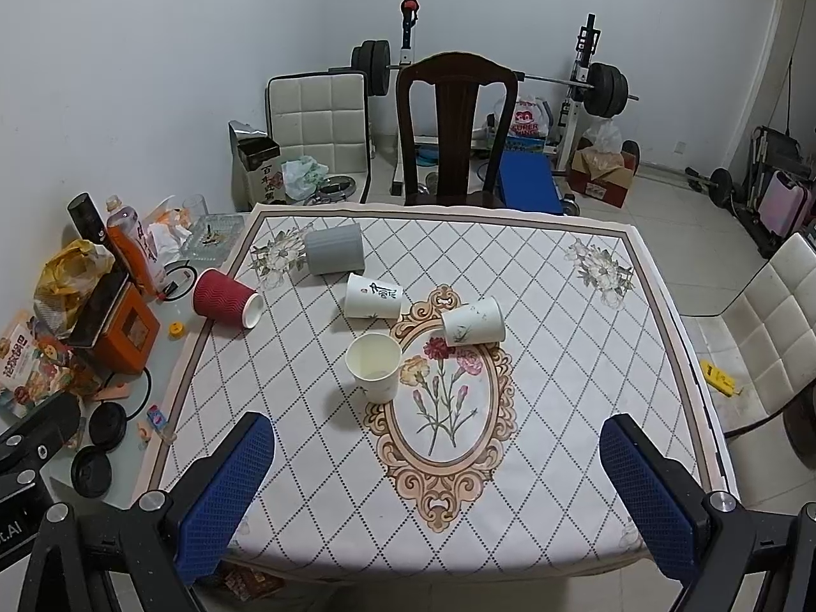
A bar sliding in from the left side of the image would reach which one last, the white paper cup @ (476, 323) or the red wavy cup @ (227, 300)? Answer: the white paper cup
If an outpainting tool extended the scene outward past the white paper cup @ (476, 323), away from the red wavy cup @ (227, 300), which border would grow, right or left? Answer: right
